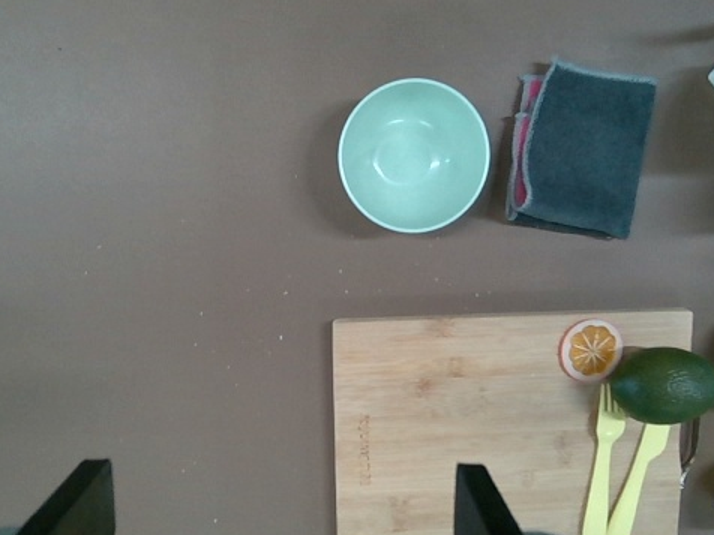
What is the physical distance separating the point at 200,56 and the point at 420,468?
415 millimetres

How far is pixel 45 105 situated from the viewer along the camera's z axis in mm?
477

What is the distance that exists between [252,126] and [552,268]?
297 mm

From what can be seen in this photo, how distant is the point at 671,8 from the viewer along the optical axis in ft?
1.684

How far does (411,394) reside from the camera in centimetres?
52.6

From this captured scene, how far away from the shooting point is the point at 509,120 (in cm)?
51.3

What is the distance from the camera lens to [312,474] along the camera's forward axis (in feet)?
1.789

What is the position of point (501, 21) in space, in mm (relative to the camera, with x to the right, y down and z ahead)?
(124, -211, 502)

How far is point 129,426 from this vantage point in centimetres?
52.4

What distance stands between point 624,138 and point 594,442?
0.909 feet

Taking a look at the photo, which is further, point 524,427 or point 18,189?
point 524,427

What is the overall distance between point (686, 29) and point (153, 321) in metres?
0.535

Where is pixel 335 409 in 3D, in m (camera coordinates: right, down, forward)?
(-0.020, 0.128, 0.522)

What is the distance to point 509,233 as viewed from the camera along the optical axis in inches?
20.79

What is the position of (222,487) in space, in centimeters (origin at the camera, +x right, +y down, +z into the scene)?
(-12.7, 20.8, 54.0)

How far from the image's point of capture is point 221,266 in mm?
510

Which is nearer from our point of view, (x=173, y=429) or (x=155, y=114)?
(x=155, y=114)

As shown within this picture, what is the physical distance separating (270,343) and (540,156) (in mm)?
286

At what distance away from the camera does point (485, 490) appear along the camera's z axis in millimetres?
133

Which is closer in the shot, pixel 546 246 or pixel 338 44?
pixel 338 44

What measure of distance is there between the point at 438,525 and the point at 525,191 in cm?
31.8
